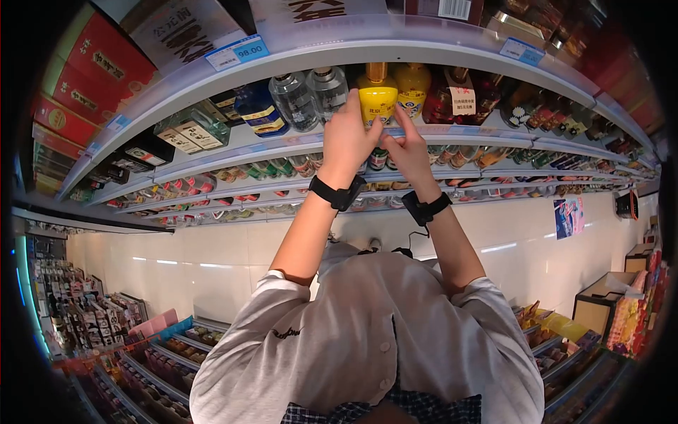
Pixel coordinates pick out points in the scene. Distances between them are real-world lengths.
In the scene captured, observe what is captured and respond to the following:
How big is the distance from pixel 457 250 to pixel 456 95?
0.28 metres

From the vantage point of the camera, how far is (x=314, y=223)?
0.34 m

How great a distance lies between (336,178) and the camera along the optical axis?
0.33m

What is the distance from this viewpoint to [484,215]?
1.42 m

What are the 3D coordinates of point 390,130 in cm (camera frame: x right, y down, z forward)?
(9.9, -17.3, 43.6)

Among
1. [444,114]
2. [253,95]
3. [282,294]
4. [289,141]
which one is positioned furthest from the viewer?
[289,141]

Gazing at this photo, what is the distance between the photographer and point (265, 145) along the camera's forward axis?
0.46 metres

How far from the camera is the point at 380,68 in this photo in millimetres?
298

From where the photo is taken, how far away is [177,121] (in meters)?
0.35

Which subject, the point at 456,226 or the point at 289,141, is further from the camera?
the point at 289,141

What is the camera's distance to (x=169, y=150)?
49.7 cm

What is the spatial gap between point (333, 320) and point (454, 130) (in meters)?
0.45

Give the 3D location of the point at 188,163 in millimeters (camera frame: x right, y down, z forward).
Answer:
(-435, -133, 482)

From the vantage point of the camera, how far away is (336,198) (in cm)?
34.3

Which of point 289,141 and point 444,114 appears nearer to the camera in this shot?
point 444,114

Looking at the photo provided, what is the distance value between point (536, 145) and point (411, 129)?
0.47 meters

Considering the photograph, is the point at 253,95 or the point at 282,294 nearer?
the point at 282,294

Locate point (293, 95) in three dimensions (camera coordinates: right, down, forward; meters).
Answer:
(-0.097, -0.218, 0.361)

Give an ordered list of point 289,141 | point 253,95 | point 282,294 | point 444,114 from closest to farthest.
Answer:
point 282,294 → point 253,95 → point 444,114 → point 289,141

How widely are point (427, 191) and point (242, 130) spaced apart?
1.567 ft

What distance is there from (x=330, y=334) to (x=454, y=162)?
2.515ft

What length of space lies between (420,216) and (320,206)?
18.5cm

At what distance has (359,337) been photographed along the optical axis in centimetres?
20.0
